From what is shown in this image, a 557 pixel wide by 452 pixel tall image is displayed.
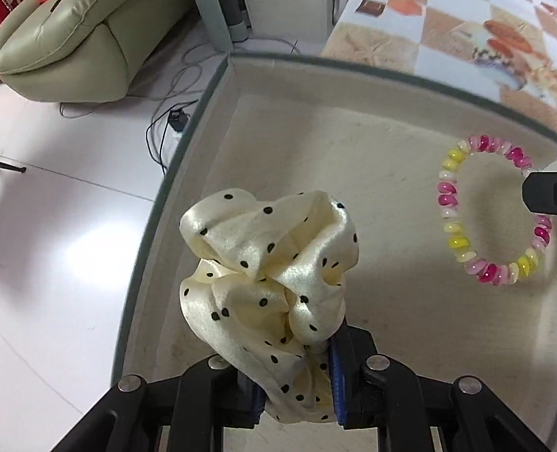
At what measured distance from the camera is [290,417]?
84 mm

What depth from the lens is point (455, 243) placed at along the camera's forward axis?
10.8cm

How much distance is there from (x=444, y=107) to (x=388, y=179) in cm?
5.3

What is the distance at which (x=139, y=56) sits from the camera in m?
0.712

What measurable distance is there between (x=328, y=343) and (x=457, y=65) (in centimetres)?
20.6

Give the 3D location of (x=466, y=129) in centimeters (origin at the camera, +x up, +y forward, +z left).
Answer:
(5.7, 14.1, -10.7)

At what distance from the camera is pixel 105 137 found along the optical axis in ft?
2.998

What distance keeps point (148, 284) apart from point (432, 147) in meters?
0.162

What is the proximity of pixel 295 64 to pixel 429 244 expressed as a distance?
11.6 cm

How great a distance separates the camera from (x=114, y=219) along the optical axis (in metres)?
0.821

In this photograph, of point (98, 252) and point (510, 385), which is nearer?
point (510, 385)

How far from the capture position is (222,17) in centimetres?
75.1

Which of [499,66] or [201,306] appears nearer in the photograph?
[201,306]

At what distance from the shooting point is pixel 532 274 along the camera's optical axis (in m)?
0.121

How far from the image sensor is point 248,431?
0.120 m

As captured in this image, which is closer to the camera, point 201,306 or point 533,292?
point 201,306

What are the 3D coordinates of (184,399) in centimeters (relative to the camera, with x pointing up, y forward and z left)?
(-4.3, 6.3, 2.4)

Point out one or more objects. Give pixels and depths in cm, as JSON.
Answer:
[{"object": "white floor", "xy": [72, 247], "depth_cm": 82.6}]
